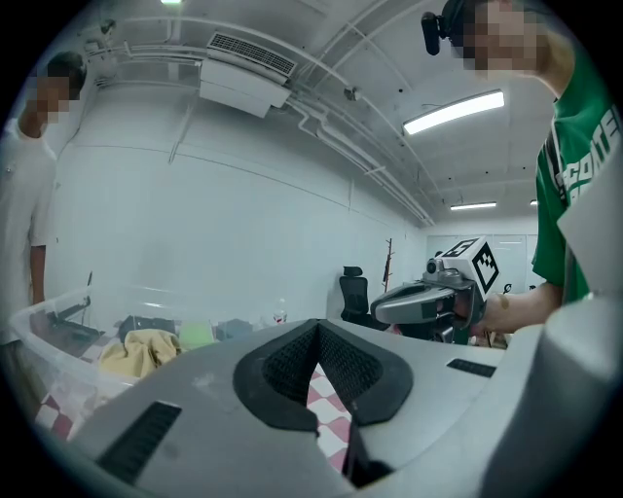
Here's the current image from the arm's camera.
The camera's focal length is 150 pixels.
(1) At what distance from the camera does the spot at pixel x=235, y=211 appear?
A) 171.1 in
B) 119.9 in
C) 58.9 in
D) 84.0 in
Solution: C) 58.9 in
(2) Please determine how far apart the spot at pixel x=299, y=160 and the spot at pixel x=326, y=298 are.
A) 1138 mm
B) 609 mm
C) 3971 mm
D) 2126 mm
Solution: D) 2126 mm
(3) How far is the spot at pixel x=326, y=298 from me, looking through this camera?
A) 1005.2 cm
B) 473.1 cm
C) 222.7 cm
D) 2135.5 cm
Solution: C) 222.7 cm
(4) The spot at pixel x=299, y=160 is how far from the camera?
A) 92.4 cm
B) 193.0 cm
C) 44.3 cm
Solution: B) 193.0 cm
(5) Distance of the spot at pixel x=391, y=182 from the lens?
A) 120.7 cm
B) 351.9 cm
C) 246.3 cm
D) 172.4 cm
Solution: C) 246.3 cm
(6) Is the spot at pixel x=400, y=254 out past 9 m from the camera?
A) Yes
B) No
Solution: B) No
